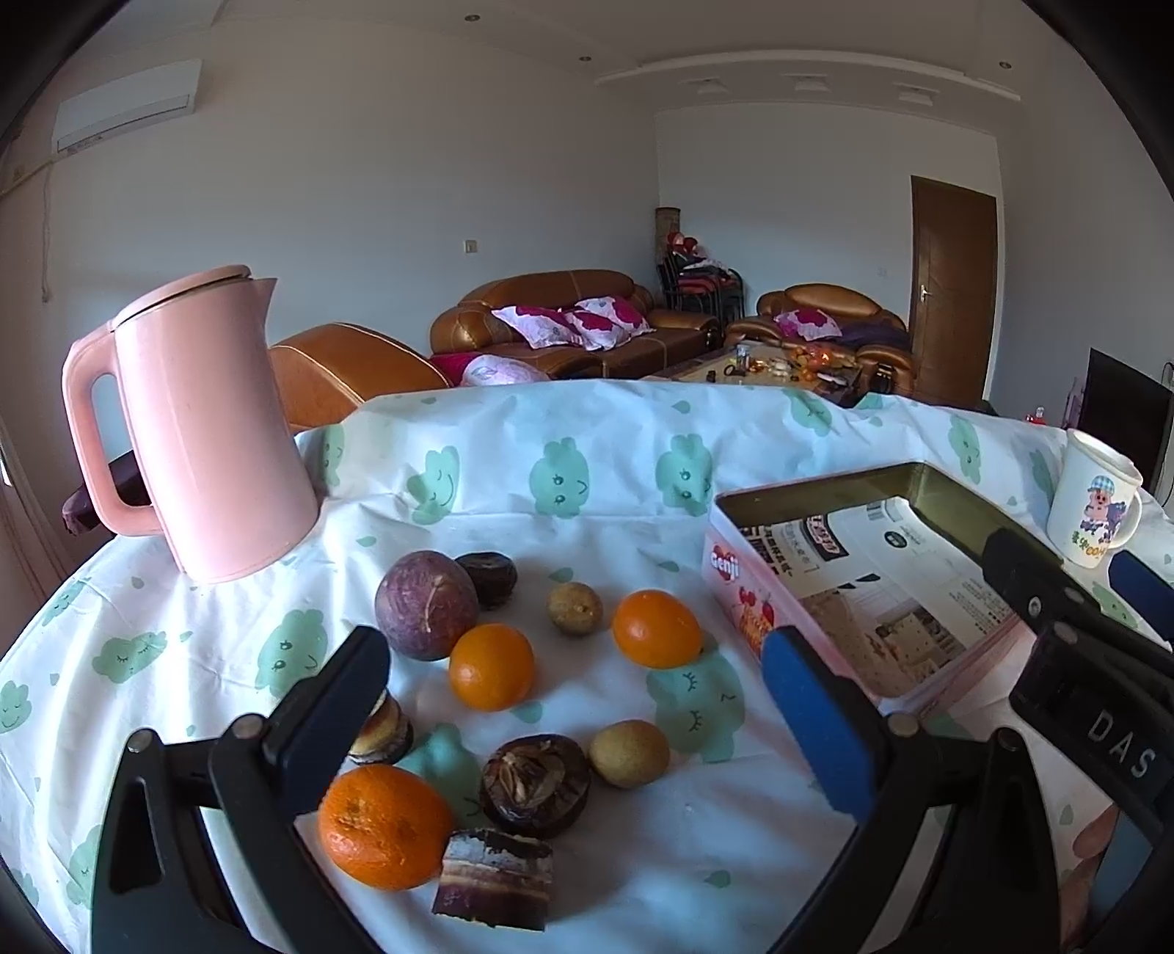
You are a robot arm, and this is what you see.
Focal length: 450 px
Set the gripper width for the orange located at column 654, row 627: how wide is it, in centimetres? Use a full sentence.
To grasp the orange located at column 654, row 627, the gripper must open about 3.9 centimetres.
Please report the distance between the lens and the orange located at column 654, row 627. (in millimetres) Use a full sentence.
In camera coordinates, the orange located at column 654, row 627 has a depth of 185 millimetres.
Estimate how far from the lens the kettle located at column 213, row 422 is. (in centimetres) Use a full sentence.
The kettle located at column 213, row 422 appears at a camera distance of 22.9 centimetres.
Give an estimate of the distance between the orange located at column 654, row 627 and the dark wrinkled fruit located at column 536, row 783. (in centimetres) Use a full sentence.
The segment joining the orange located at column 654, row 627 and the dark wrinkled fruit located at column 536, row 783 has a length of 8.4 centimetres.
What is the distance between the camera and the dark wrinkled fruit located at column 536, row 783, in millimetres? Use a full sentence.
The estimated depth of the dark wrinkled fruit located at column 536, row 783 from the camera is 128 millimetres.
